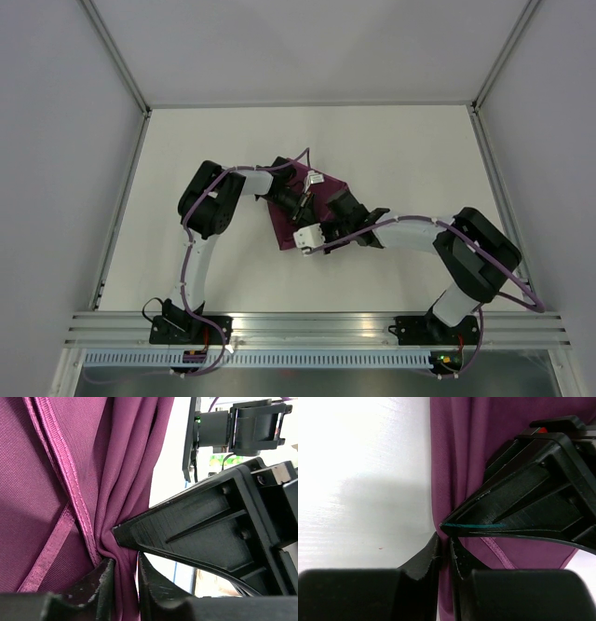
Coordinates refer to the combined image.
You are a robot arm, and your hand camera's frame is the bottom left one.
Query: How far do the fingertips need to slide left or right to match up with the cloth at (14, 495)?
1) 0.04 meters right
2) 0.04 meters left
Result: 2
